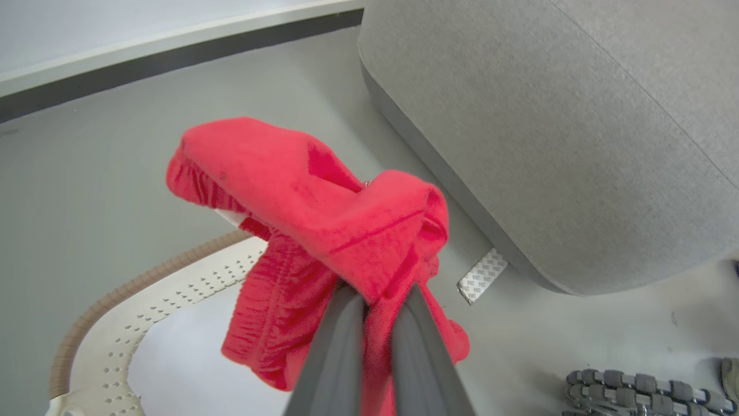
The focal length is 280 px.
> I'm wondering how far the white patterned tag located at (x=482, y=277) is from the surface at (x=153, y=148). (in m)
About 0.572 metres, straight-line.
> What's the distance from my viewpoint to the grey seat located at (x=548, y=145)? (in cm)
30.7 centimetres or so.
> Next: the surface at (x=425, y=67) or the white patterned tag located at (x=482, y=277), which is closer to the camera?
The closer one is the surface at (x=425, y=67).
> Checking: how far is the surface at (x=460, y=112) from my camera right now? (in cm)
Close to 37.1 centimetres.
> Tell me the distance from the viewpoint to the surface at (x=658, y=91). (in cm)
25.5 centimetres, roughly.
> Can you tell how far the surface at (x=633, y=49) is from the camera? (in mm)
It's about 266 millimetres away.
